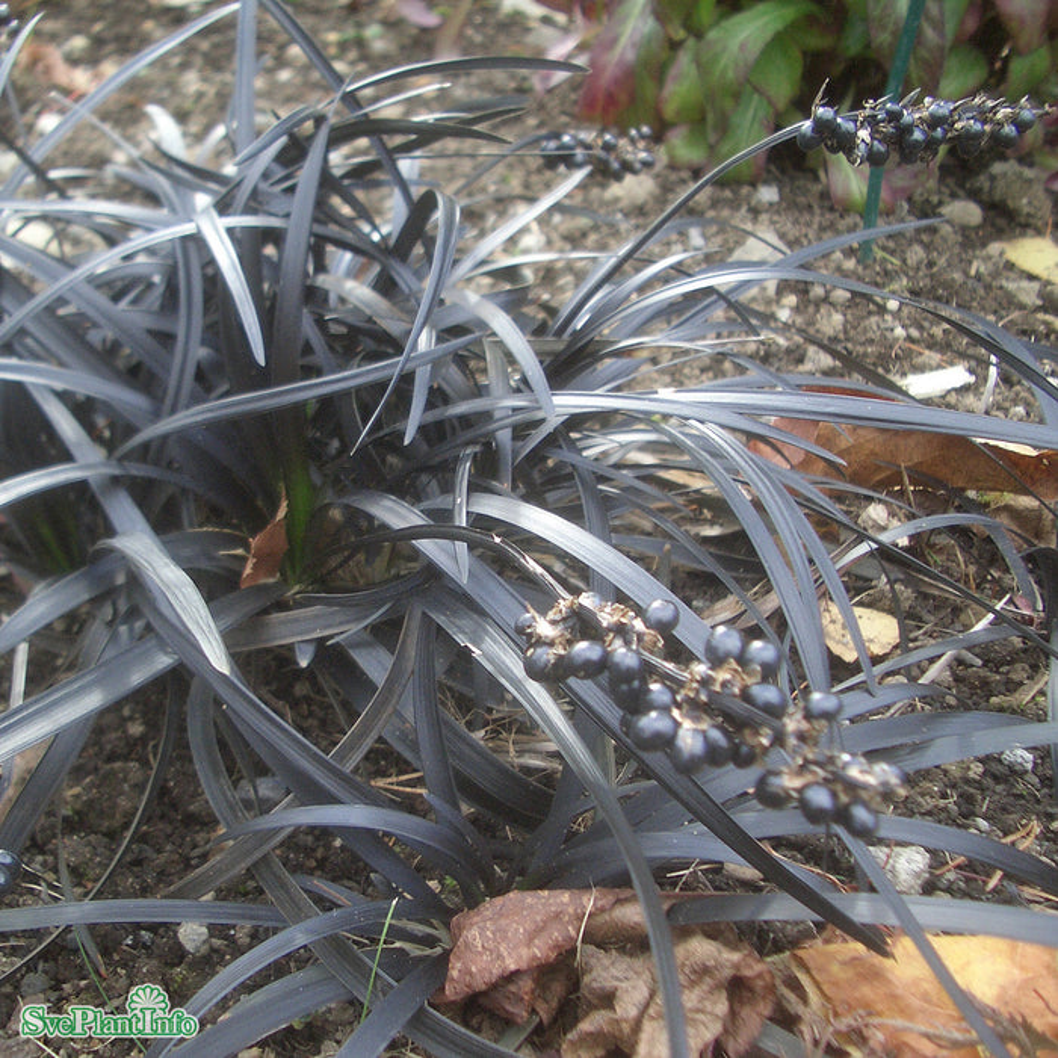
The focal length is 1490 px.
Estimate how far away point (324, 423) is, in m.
0.43
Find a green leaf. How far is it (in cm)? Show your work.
Location: (649, 76)
Edges: (640, 124), (658, 23)
Apparent size = √((658 − 640)² + (124 − 23)²) = 103 px
True size ≈ 3.9 cm
Depth = focal length × true size ÷ apparent size = 1490 × 3.9 ÷ 103 = 56.4 cm
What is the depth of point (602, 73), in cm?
56.7
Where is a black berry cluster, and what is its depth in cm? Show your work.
Location: (709, 705)
Edges: (528, 611), (890, 798)
Apparent size = √((890 − 528)² + (798 − 611)²) = 407 px
True size ≈ 7.3 cm
Depth = focal length × true size ÷ apparent size = 1490 × 7.3 ÷ 407 = 26.7 cm
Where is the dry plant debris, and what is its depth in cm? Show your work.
Location: (605, 974)
Edges: (454, 943), (771, 1004)
Apparent size = √((771 − 454)² + (1004 − 943)²) = 323 px
True size ≈ 6.9 cm
Depth = focal length × true size ÷ apparent size = 1490 × 6.9 ÷ 323 = 31.8 cm
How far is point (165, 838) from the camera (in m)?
0.39
